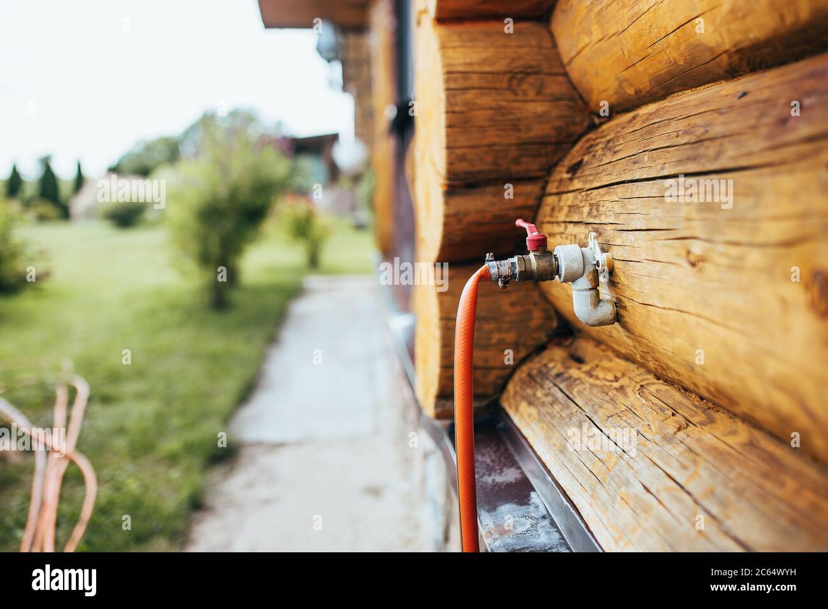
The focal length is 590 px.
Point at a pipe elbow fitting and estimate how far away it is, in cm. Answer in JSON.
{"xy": [584, 285], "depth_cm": 61.2}
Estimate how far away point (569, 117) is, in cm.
75.4
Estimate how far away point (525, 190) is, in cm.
79.0
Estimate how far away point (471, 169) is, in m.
0.754
